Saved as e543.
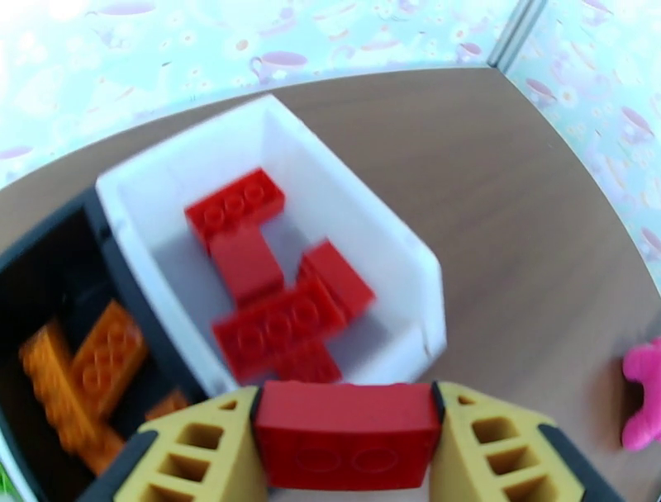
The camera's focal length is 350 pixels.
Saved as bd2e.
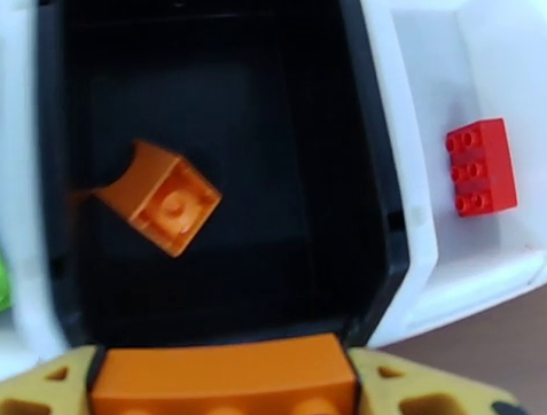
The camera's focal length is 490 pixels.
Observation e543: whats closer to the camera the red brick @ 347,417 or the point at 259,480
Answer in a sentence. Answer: For the red brick @ 347,417 versus the point at 259,480, closer to the camera is the point at 259,480.
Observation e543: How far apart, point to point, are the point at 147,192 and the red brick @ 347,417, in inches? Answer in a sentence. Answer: A string stretched from the point at 147,192 to the red brick @ 347,417 would measure 6.4 inches.
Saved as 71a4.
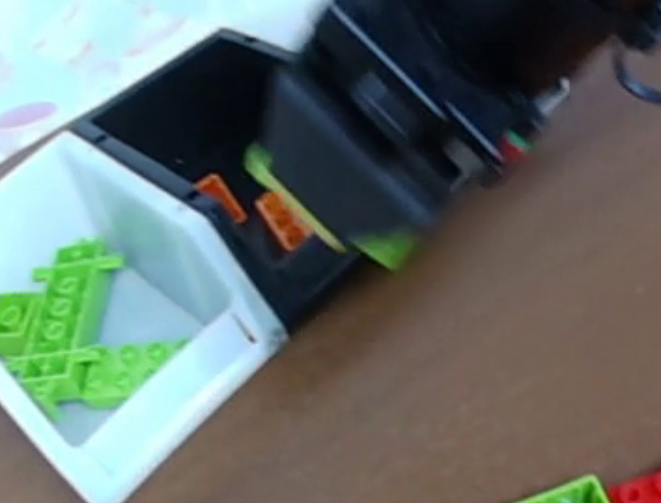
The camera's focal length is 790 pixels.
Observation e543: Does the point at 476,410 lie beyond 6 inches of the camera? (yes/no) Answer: no
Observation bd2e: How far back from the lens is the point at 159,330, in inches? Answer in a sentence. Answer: The point at 159,330 lies at roughly 7.7 inches from the camera.
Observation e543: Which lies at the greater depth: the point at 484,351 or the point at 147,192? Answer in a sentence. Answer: Comparing the point at 147,192 and the point at 484,351, the more distant object is the point at 484,351.
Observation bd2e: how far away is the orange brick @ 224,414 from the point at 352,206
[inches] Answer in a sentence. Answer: Going straight from the point at 352,206 to the orange brick @ 224,414 covers 4.7 inches.
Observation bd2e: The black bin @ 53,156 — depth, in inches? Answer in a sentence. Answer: The distance between the lens and the black bin @ 53,156 is 5.2 inches.
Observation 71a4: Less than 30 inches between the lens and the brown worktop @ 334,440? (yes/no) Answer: yes
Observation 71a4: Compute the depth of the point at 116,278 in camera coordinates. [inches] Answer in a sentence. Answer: The distance between the lens and the point at 116,278 is 17.4 inches.
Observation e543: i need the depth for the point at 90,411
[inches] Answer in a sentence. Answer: The distance between the camera and the point at 90,411 comes out to 5.3 inches.
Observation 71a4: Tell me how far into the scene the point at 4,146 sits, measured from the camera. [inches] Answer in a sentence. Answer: The depth of the point at 4,146 is 23.6 inches.
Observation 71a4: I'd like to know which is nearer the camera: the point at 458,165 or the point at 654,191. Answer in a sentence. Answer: Looking at the point at 458,165 and the point at 654,191, the camera sits closer to the point at 458,165.
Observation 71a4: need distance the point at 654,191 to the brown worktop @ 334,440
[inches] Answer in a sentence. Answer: The actual distance between the point at 654,191 and the brown worktop @ 334,440 is close to 9.3 inches.
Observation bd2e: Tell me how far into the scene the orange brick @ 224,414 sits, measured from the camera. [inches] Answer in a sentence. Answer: The photo places the orange brick @ 224,414 at a depth of 2.9 inches.
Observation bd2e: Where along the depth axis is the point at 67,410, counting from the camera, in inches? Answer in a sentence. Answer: Relative to the camera, the point at 67,410 sits at a depth of 2.5 inches.
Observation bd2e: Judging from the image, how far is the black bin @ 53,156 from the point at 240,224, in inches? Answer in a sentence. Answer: The segment joining the black bin @ 53,156 and the point at 240,224 has a length of 4.1 inches.
